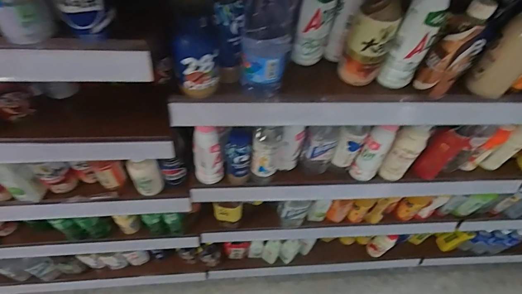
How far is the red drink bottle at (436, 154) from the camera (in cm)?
73.9
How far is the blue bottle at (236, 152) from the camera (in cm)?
68.8
